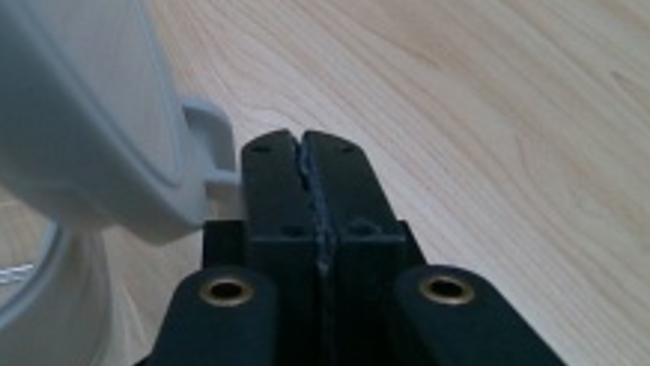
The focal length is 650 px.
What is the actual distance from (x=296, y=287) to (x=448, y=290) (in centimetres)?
1.9

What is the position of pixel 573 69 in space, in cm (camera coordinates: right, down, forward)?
(10.1, -4.7, 28.0)

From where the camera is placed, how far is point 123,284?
19.9 centimetres

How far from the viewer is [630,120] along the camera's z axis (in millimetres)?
267

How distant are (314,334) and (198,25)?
0.211 m

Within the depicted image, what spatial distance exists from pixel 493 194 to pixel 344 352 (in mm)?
165

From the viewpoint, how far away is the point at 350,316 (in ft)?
0.271

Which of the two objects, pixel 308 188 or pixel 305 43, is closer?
pixel 308 188

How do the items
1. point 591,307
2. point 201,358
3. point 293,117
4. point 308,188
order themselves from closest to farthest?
point 201,358 → point 308,188 → point 591,307 → point 293,117

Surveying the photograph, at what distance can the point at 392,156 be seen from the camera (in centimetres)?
24.1

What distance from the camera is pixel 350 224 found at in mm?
85

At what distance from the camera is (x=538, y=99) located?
0.267 m

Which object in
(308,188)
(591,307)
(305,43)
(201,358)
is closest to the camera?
(201,358)

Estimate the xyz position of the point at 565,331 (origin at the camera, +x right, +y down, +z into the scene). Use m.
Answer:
(0.072, 0.045, 0.211)

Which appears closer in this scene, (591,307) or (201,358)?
(201,358)

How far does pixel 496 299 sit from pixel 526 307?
14.9cm

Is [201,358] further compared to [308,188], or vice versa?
[308,188]

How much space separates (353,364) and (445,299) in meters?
0.018

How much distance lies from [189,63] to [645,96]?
0.184 m

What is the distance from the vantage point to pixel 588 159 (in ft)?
0.828

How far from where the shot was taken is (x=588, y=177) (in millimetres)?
247

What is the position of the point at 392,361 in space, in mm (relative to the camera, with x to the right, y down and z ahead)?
(8, 21, 81)

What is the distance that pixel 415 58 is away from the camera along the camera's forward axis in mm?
273
